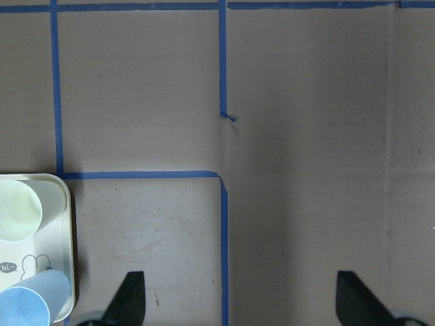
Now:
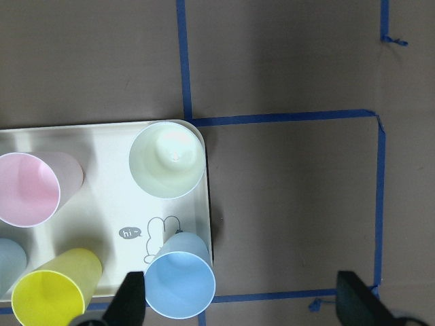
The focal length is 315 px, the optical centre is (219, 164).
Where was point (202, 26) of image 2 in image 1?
[73, 99]
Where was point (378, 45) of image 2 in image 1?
[218, 119]
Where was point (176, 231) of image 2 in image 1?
[46, 268]
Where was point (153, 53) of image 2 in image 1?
[32, 118]
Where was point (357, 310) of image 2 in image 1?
on the gripper
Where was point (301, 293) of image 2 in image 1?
out of view
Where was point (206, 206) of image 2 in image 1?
[69, 248]
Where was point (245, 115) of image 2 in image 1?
[107, 171]
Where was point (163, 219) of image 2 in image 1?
[35, 257]
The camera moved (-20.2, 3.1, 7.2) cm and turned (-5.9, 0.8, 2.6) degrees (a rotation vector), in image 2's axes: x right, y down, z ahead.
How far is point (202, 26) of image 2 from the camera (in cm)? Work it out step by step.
In image 1: (73, 99)
Lens distortion: small
With the camera's turn undone = (73, 99) rotated by (5.9, -0.8, -2.6) degrees = (60, 71)
Disparity in x = 60 - 202 = -142 px
Pixels from centre = 60 - 219 = -159 px
Depth = (focal length * move right - pixels from centre * move ahead) / disparity = (315 * (-20.2) - (-159) * 7.2) / (-142) = (-6363 - (-1144.8)) / (-142) = -5218.2 / (-142) = 36.7 cm
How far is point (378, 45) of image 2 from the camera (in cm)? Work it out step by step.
In image 1: (218, 119)
Lens distortion: small
With the camera's turn undone = (218, 119) rotated by (5.9, -0.8, -2.6) degrees = (211, 85)
Disparity in x = 211 - 378 = -167 px
Pixels from centre = 211 - 219 = -8 px
Depth = (focal length * move right - pixels from centre * move ahead) / disparity = (315 * (-20.2) - (-8) * 7.2) / (-167) = (-6363 - (-57.6)) / (-167) = -6305.4 / (-167) = 37.8 cm
